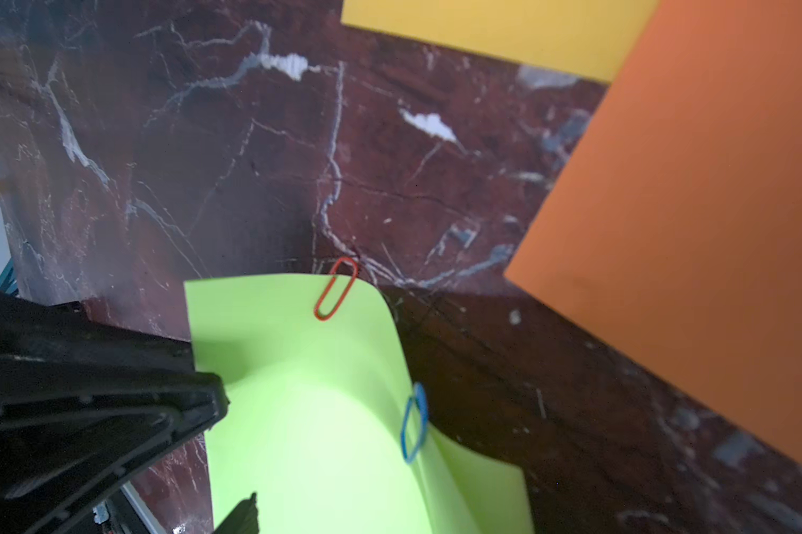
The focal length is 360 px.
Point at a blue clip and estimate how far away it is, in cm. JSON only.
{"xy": [419, 396], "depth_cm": 10.2}
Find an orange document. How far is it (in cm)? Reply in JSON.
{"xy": [710, 244], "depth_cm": 6.1}
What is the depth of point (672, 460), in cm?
7.2
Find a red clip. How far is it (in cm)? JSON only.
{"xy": [323, 317], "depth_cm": 11.5}
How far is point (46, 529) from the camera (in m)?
0.097
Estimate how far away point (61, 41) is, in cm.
19.6
